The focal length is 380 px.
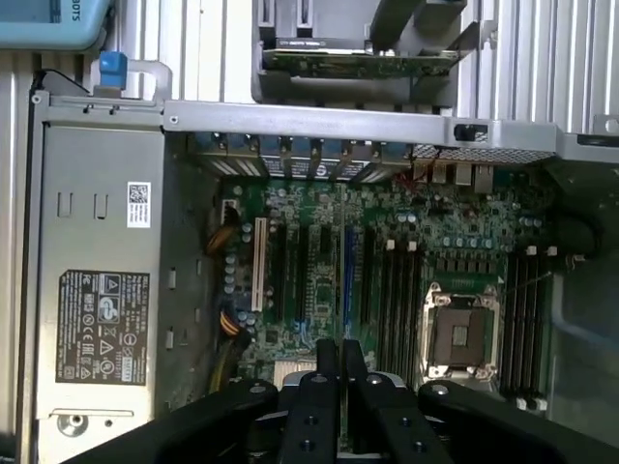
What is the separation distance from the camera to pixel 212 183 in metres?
0.332

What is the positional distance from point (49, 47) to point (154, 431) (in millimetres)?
394

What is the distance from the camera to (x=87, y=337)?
0.212m

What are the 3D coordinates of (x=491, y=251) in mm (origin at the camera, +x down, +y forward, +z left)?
(15, 370, -179)

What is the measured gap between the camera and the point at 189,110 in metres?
0.208

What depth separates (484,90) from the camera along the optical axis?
39.1 centimetres

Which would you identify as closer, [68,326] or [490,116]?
[68,326]

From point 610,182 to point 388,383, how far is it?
266mm

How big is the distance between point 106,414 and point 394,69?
0.327 meters

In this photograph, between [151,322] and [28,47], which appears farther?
[28,47]

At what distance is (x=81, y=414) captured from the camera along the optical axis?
0.703 ft

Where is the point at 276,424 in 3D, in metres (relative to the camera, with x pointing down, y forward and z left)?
(0.048, 0.097, 0.008)

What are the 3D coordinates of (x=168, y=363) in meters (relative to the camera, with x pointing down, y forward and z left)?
(0.081, 0.240, 0.089)

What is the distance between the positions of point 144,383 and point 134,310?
42mm

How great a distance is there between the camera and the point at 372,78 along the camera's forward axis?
1.141ft

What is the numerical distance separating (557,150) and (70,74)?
1.400 ft

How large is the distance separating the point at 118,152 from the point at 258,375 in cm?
24.5

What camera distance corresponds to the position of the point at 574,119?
395 millimetres

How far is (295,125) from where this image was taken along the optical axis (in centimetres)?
21.1

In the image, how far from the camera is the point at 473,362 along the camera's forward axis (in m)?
0.369

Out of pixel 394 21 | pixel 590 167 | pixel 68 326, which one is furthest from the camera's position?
pixel 394 21

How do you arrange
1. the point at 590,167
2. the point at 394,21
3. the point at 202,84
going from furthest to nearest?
1. the point at 202,84
2. the point at 394,21
3. the point at 590,167

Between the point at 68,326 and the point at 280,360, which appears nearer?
the point at 68,326
